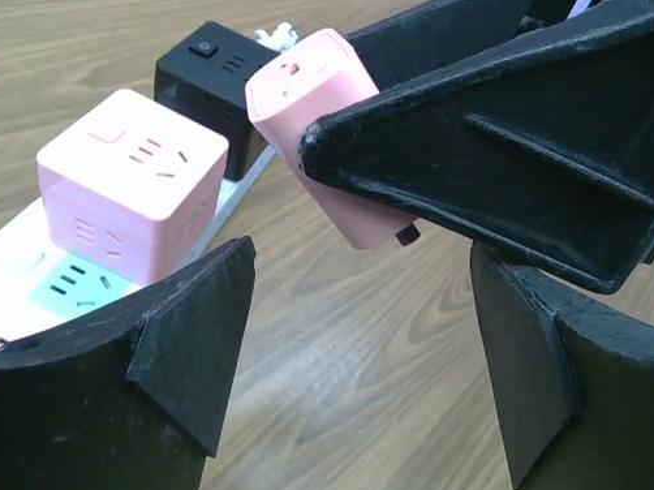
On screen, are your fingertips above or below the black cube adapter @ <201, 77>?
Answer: Below.
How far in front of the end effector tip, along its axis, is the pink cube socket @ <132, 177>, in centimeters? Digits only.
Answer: 5.8
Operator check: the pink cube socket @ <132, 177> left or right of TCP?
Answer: left
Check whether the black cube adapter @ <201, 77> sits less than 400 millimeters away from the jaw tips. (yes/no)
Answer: Yes.
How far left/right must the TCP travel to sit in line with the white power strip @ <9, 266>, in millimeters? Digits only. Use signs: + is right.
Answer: -162
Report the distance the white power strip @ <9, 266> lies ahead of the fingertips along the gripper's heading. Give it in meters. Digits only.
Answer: 0.036
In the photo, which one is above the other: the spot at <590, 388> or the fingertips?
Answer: The fingertips.
